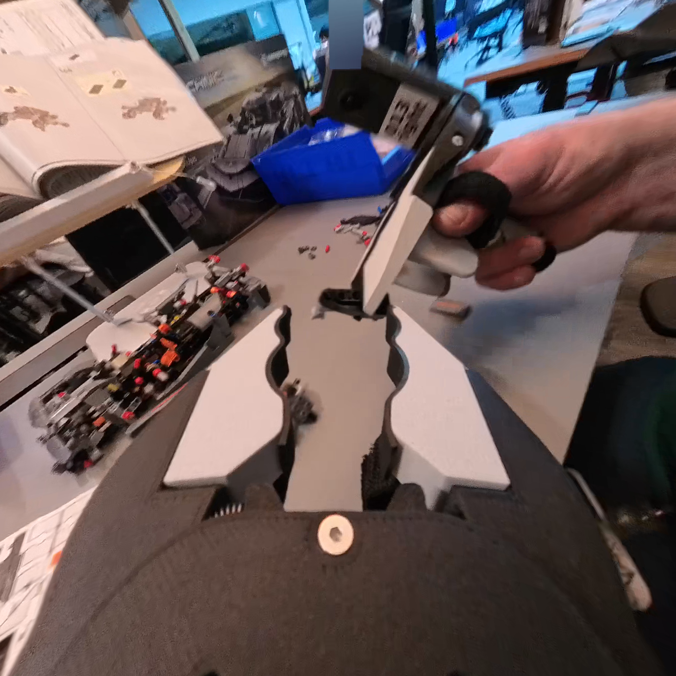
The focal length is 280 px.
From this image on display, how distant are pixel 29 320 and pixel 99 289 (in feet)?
9.30

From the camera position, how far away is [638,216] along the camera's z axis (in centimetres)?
18.1

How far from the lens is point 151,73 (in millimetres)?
405

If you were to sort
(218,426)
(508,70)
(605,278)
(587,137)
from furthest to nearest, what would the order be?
(508,70)
(605,278)
(587,137)
(218,426)

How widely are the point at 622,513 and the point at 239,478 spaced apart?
0.778ft

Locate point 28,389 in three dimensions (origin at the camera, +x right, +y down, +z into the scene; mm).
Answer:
(-466, 78, 427)

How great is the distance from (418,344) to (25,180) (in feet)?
1.51

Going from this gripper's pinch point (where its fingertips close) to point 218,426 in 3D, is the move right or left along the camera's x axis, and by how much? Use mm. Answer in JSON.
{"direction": "left", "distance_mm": 31}

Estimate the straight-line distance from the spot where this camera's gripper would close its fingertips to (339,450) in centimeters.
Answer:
11.0

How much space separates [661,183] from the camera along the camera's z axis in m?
0.17

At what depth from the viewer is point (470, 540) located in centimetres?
4.9

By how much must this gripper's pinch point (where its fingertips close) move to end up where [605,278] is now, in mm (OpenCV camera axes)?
(221, -34, 83)

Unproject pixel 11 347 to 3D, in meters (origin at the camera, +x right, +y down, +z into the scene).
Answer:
(-1.247, 0.036, 1.082)

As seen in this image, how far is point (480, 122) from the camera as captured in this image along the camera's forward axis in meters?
0.18

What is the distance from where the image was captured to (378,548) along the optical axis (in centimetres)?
4.7

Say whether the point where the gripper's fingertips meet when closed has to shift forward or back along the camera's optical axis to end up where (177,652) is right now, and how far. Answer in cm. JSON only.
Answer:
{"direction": "back", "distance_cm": 11.4}

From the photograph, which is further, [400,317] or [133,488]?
[400,317]

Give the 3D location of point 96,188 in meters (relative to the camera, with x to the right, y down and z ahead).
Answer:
(-0.284, -0.175, 0.333)

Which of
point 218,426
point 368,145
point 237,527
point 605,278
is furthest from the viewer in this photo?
point 368,145

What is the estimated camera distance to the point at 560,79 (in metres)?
1.19

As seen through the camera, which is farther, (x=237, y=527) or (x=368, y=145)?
(x=368, y=145)

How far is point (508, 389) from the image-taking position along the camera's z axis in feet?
0.65

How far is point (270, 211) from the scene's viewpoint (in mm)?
638

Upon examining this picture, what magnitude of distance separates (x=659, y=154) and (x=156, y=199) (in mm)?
1224

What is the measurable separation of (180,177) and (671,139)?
60.3 centimetres

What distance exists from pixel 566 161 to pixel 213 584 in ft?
0.75
